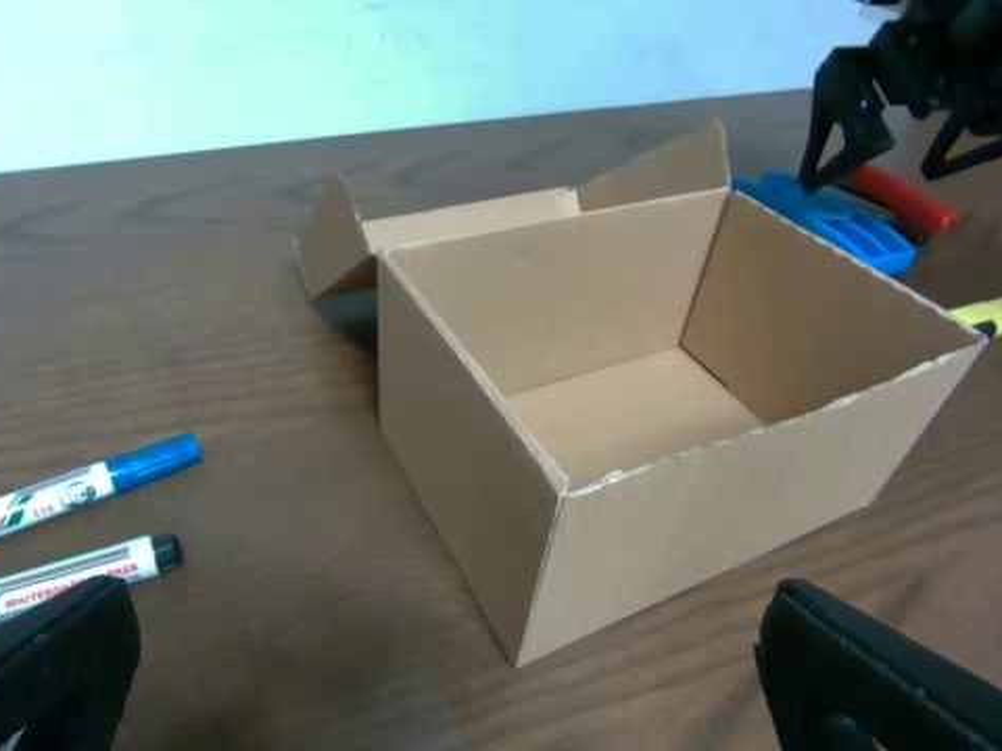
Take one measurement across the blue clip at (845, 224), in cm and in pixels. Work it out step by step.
Real span ≈ 12.3 cm
Edges: (763, 177), (911, 262)
Span in pixels = √((911 − 763)² + (262 − 177)²) = 171 px
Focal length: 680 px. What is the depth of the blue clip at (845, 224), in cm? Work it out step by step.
Depth = focal length × real span ÷ span in pixels = 680 × 12.3 ÷ 171 = 48.9 cm
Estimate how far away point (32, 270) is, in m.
0.420
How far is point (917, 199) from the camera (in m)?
0.504
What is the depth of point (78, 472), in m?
0.282
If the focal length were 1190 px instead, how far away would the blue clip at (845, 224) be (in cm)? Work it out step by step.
Depth = focal length × real span ÷ span in pixels = 1190 × 12.3 ÷ 171 = 85.6 cm
